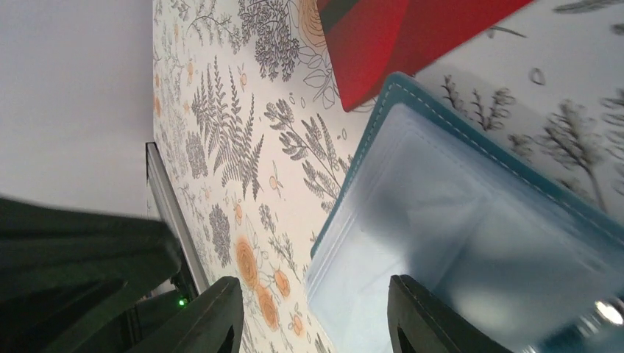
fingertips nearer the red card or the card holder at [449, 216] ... The card holder
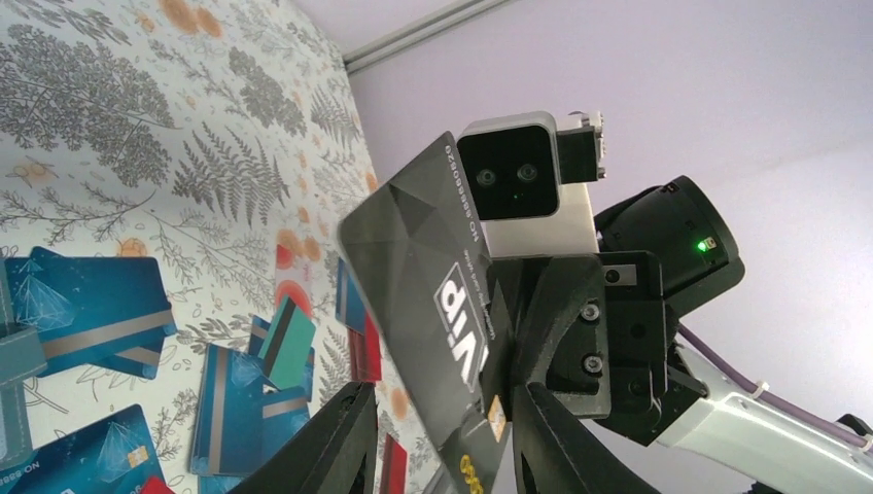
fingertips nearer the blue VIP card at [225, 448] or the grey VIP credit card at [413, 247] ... The grey VIP credit card
